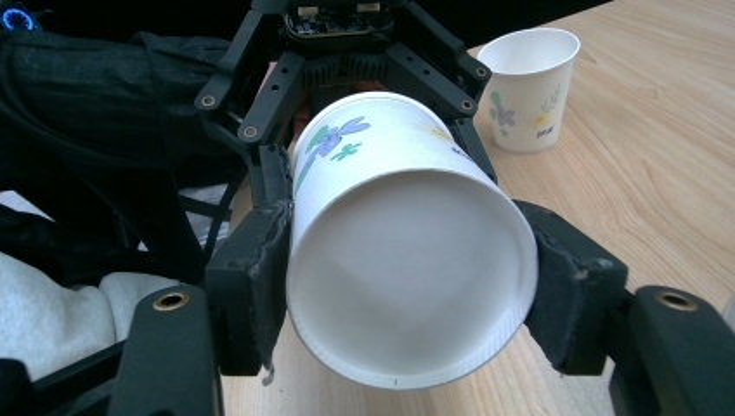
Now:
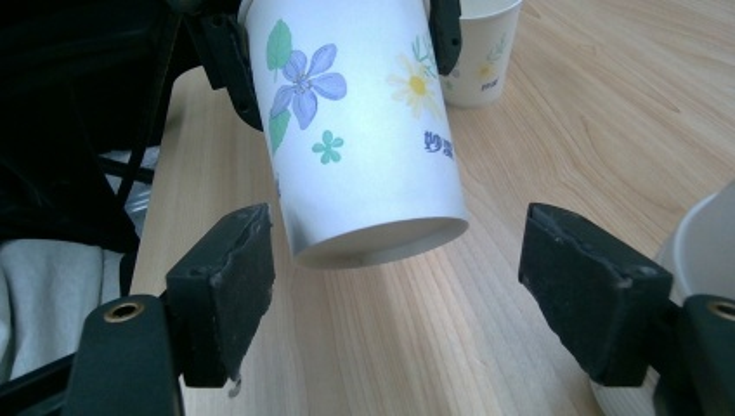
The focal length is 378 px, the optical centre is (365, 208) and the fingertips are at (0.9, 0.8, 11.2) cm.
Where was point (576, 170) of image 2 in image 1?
[639, 216]
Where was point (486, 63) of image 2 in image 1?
[541, 112]
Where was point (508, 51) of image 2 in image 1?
[563, 99]
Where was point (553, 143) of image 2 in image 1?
[614, 188]
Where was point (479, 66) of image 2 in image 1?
[534, 115]
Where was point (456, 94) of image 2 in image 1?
[512, 141]
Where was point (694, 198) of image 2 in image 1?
out of view
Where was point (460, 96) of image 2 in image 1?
[516, 142]
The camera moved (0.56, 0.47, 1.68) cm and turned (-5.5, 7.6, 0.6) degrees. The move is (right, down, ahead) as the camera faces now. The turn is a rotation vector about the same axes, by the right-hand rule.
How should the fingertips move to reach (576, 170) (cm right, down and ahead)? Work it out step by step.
Same point in image 1: (639, 216)
Lens distortion: small
With the camera's turn undone = (639, 216) rotated by (5.5, -7.6, -0.6) degrees = (569, 178)
Shift in y = 178 - 170 = 8 px, too small to triangulate
Estimated depth ≈ 25.2 cm
Right of the camera = (x - centre x) · depth / focal length = (576 - 365) · 25.2 / 378 = 14.1 cm
Down from the camera = (y - centre y) · depth / focal length = (170 - 208) · 25.2 / 378 = -2.5 cm
From the fingertips = (right, down, depth) - fingertips = (14.1, -2.5, 25.2) - (0.9, 0.8, 11.2) = (13.2, -3.3, 14.0) cm
Between the fingers? no
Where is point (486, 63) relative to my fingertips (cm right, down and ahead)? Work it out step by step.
Same point in image 1: (541, 112)
Lens distortion: small
With the camera's turn undone = (541, 112) rotated by (5.5, -7.6, -0.6) degrees = (486, 77)
Shift in y = 77 - 63 = 14 px
Pixels from centre = 77 - 208 = -131 px
Depth = (focal length · move down - pixels from centre · move ahead) / shift = (378 · 0.47 - (-131) · 1.68) / 14 = (177.66 - (-220.08)) / 14 = 397.74 / 14 = 28.4 cm
Right of the camera = (x - centre x) · depth / focal length = (486 - 365) · 28.4 / 378 = 9.1 cm
Down from the camera = (y - centre y) · depth / focal length = (63 - 208) · 28.4 / 378 = -10.9 cm
From the fingertips = (right, down, depth) - fingertips = (9.1, -10.9, 28.4) - (0.9, 0.8, 11.2) = (8.2, -11.7, 17.2) cm
Between the fingers? no
